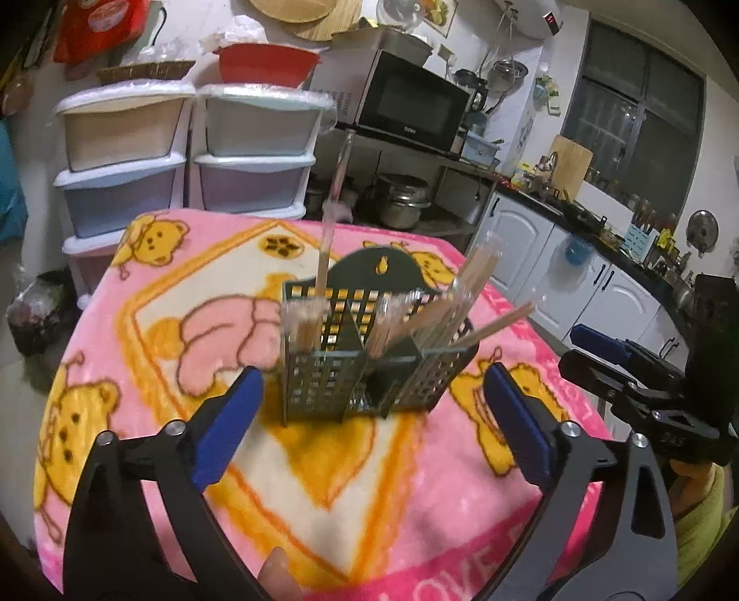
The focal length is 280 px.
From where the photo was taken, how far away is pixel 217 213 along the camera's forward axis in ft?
1.822

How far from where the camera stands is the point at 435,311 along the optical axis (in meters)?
0.185

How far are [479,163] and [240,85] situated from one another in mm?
1300

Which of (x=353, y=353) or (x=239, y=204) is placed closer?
(x=353, y=353)

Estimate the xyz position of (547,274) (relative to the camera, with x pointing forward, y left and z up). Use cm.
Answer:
(144.3, -104.8, 12.1)

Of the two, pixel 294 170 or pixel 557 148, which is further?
pixel 557 148

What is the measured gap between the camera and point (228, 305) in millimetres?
358

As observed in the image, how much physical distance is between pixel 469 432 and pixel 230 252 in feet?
1.531

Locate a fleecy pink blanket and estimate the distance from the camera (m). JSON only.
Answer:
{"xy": [323, 485], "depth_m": 0.211}

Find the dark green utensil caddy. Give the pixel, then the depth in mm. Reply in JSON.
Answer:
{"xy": [369, 361], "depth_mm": 222}

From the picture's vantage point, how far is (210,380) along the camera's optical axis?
26.0 cm

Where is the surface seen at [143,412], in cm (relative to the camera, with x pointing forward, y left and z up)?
(19.8, 22.4, -11.6)

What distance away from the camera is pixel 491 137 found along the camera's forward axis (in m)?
1.655

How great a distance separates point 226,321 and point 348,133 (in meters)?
0.600

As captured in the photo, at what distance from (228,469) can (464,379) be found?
312mm

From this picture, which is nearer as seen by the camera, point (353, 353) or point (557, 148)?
point (353, 353)

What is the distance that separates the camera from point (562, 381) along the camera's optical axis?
0.418m

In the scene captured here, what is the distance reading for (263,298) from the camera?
39.0cm

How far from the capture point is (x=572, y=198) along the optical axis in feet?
5.120
